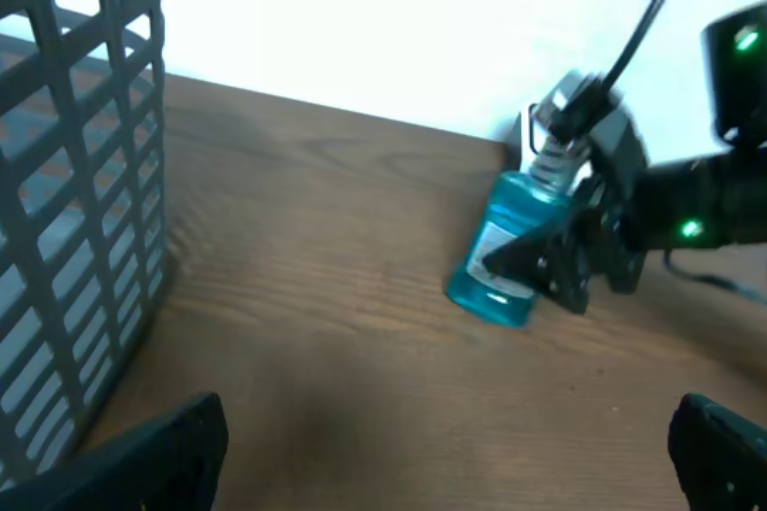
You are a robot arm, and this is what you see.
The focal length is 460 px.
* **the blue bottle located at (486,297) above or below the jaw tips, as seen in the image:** above
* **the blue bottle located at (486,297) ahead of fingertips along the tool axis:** 11 inches
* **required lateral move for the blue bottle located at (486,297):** right
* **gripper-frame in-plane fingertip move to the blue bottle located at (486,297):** 1 inch to the right and 5 inches down
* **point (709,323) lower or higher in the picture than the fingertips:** higher
